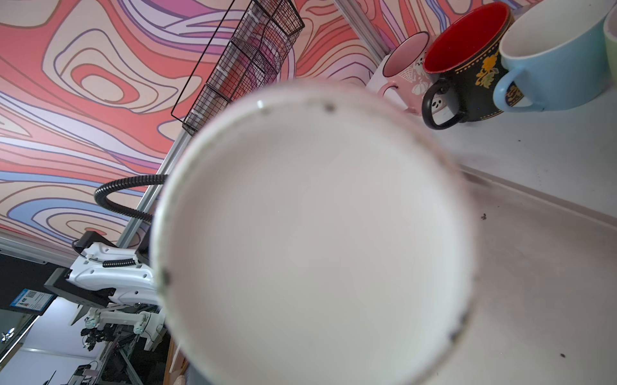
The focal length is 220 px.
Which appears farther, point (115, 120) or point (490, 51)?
point (115, 120)

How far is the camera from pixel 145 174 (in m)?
0.626

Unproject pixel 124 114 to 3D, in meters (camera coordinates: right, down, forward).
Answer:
(-0.450, -0.191, 0.568)

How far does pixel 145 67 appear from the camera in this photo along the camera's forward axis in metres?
0.553

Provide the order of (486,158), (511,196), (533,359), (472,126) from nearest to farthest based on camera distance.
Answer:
(533,359) → (511,196) → (486,158) → (472,126)

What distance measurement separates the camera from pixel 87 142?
0.560 meters

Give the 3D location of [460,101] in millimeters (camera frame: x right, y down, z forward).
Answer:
(255, -132, 334)

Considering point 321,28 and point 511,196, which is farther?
point 321,28

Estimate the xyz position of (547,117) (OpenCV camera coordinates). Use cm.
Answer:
(32.9, -9.1, 28.2)

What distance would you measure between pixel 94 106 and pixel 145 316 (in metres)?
1.072

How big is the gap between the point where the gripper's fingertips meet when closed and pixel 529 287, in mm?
280

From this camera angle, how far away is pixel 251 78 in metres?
0.611

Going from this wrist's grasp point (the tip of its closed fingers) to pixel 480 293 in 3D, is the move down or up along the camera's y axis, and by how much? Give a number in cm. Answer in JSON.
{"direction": "down", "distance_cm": 6.1}

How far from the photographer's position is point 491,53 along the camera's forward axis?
0.900 feet

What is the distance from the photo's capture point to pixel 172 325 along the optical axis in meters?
0.070

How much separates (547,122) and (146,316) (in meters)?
1.594

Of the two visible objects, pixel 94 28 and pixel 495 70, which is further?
pixel 94 28

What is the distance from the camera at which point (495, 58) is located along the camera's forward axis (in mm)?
278

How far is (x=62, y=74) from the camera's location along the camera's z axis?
50.5 centimetres

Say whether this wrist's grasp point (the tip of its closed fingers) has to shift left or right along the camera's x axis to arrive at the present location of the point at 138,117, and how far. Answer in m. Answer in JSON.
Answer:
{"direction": "left", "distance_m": 0.422}

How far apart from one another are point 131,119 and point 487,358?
807 mm

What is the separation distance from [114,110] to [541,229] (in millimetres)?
840

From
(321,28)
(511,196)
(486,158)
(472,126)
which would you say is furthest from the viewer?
(321,28)

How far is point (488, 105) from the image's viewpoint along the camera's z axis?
322 millimetres

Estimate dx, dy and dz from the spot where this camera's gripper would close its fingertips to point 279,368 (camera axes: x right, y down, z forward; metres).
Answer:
(-0.004, -0.004, -0.033)

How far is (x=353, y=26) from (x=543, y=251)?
717mm

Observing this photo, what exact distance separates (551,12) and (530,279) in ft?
0.912
